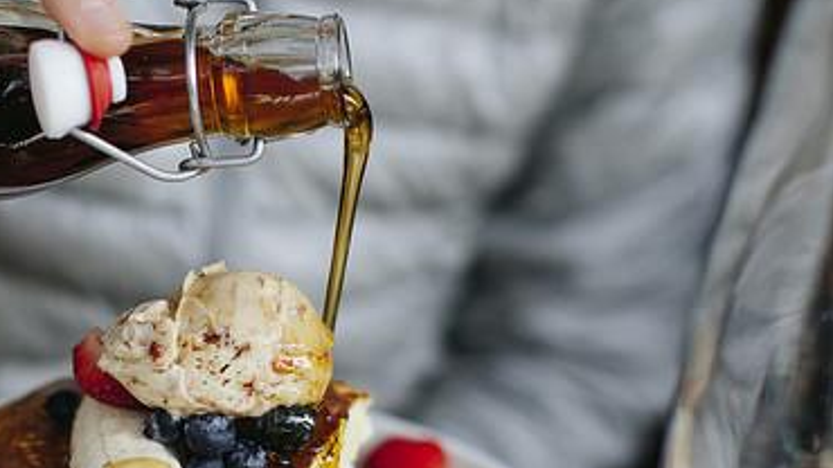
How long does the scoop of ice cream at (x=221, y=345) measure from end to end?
6.5 cm, roughly.
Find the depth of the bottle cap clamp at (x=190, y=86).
The depth is 66.7 cm.
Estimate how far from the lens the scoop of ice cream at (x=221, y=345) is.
It's about 67.9 cm away.
